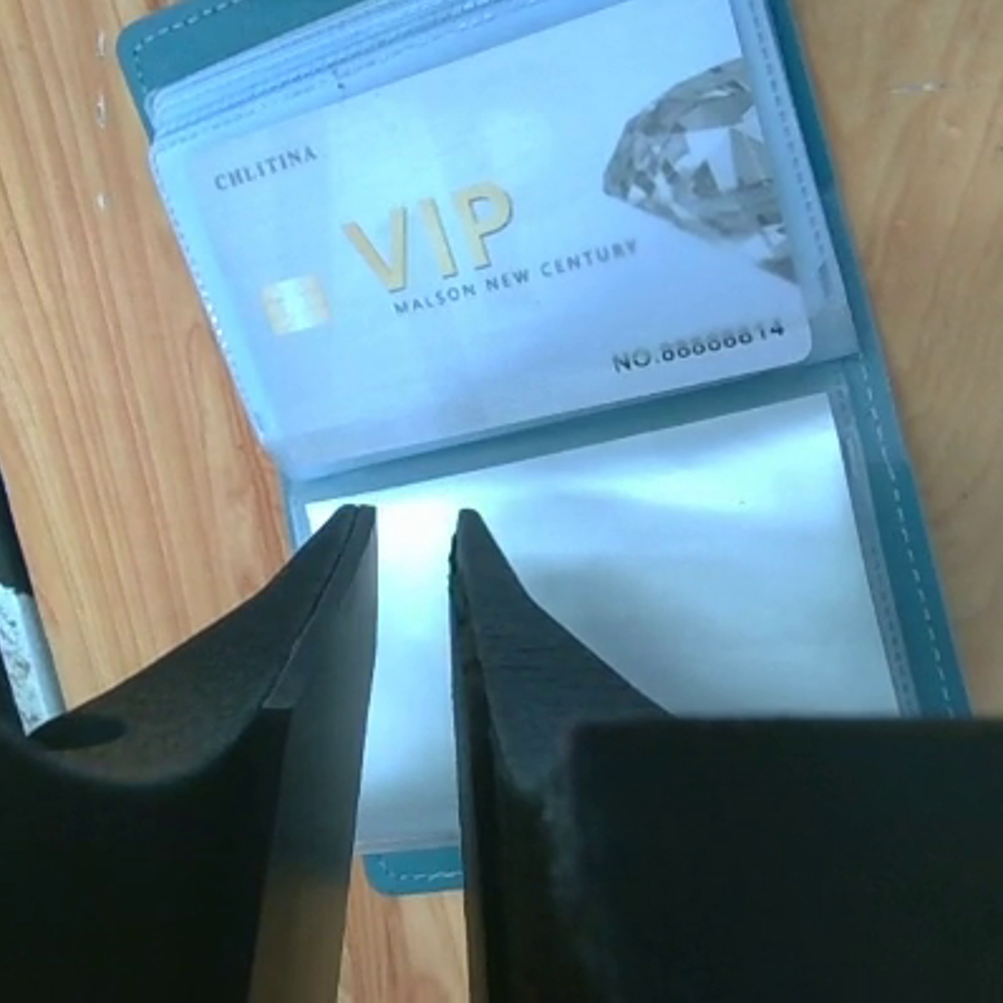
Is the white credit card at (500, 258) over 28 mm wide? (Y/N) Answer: Y
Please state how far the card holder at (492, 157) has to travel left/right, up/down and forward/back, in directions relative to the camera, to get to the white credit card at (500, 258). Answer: right: 1 mm, then down: 14 mm, then forward: 4 mm
